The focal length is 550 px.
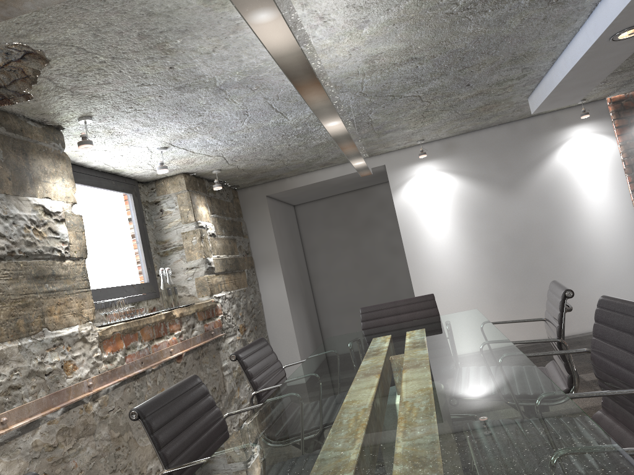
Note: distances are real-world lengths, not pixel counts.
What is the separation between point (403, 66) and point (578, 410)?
2338mm

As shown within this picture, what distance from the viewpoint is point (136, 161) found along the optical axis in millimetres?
3893

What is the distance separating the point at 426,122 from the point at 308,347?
113 inches

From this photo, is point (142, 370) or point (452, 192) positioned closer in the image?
point (142, 370)

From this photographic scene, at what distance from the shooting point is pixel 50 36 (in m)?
1.97

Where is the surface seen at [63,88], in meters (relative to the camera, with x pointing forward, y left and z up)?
(2.43, 1.12, 0.66)

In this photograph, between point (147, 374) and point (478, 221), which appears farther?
point (478, 221)

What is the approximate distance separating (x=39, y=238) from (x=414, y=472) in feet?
7.06

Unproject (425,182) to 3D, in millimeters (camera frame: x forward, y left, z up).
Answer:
(5533, -1095, 558)

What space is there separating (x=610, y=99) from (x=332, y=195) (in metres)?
3.28

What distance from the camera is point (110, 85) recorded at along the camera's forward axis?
2508 mm

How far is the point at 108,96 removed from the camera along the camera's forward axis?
2621 millimetres

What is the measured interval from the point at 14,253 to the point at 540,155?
466 centimetres

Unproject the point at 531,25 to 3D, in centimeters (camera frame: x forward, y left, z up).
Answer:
(289, -113, 112)

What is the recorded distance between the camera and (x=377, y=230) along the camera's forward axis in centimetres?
697

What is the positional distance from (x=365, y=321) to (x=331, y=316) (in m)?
3.66

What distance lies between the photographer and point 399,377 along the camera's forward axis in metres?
1.88

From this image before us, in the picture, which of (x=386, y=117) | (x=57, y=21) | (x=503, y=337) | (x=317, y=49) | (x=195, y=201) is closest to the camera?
(x=57, y=21)

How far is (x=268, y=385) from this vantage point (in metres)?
2.65

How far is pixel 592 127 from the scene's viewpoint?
5.27 metres

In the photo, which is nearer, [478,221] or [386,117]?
[386,117]

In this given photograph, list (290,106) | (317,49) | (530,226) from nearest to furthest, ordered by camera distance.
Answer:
1. (317,49)
2. (290,106)
3. (530,226)

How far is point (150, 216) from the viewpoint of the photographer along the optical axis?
455 cm
